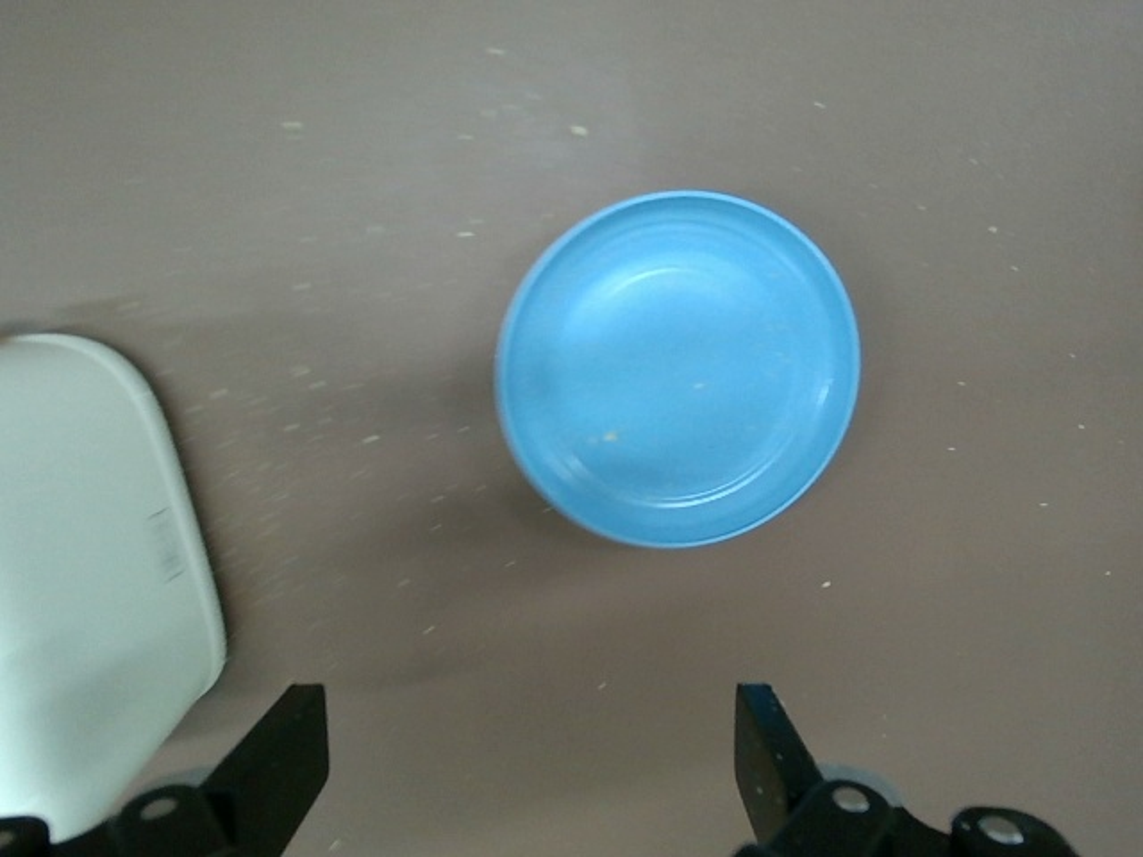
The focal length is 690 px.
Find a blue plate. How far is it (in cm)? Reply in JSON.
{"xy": [681, 352], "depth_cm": 39.4}
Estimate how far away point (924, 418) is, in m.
0.42
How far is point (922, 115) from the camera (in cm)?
37.4
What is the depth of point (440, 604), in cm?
43.5
